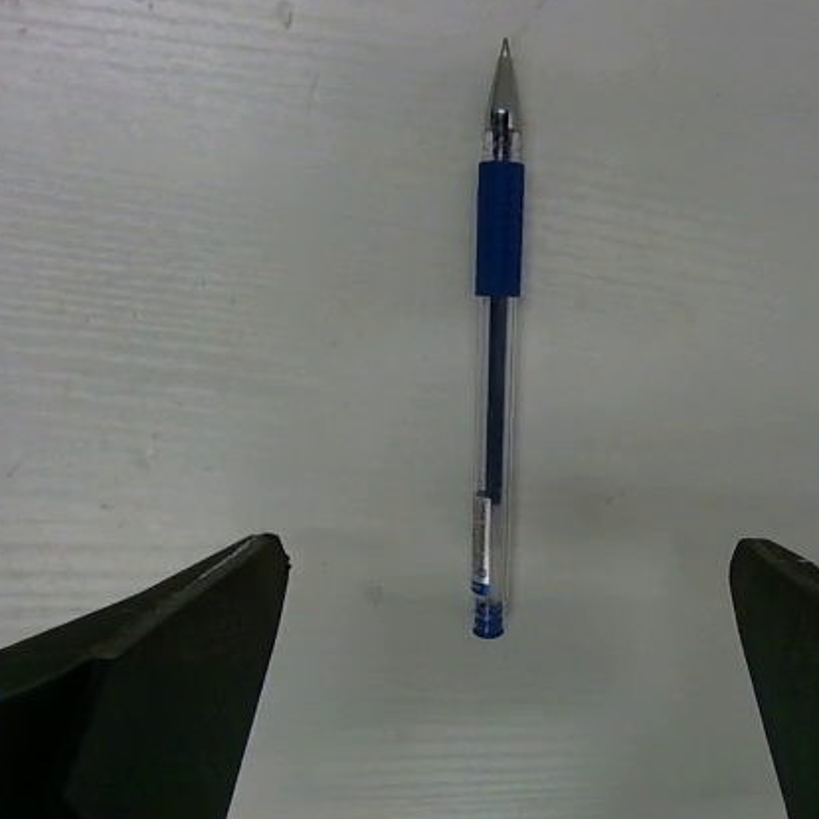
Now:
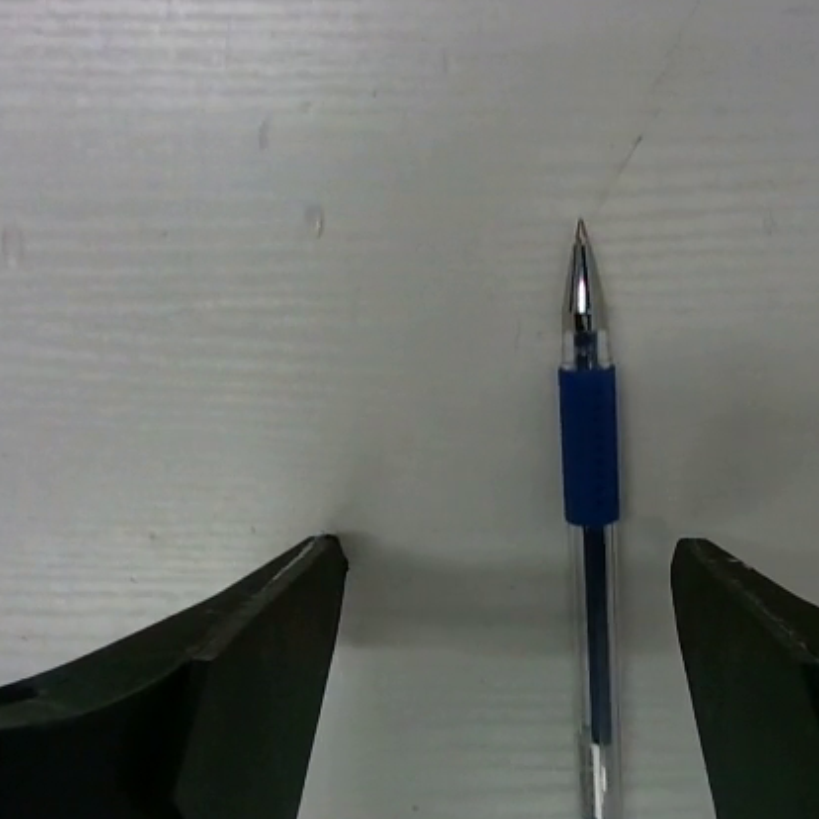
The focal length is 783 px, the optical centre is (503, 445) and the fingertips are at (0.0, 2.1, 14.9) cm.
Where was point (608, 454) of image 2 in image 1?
[514, 236]
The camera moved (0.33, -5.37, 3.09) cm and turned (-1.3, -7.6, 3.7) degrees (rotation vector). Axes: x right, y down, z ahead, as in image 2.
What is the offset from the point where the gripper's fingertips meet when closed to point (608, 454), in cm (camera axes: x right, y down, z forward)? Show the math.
Same point in image 1: (514, 236)
Lens distortion: small
With the camera's turn undone = (514, 236) rotated by (1.3, 7.6, -3.7) degrees = (605, 211)
Disparity in y = 211 - 454 = -243 px
Pixels from centre = 211 - 445 = -234 px
Depth = (focal length * move down - pixels from centre * move ahead) / disparity = (783 * (-5.37) - (-234) * 3.09) / (-243) = (-4204.71 - (-723.06)) / (-243) = -3481.65 / (-243) = 14.3 cm
Right of the camera = (x - centre x) * depth / focal length = (608 - 503) * 14.3 / 783 = 1.9 cm
Down from the camera = (y - centre y) * depth / focal length = (454 - 445) * 14.3 / 783 = 0.2 cm
Offset = (right, down, depth) - fingertips = (1.9, 0.2, 14.3) - (0.0, 2.1, 14.9) = (1.9, -1.9, -0.6) cm
Is that point where the fingertips would close? maybe
